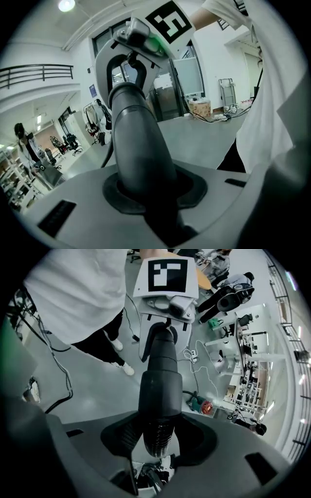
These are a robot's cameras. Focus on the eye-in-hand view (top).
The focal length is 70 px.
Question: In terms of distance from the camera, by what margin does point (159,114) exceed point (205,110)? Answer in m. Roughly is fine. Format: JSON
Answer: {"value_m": 0.7}

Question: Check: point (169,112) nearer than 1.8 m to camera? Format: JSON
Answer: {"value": false}

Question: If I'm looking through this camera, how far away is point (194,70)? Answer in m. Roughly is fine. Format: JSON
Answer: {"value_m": 2.0}

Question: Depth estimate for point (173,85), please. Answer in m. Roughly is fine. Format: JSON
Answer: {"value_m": 2.3}

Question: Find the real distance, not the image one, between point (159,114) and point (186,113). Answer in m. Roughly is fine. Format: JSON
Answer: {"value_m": 1.0}

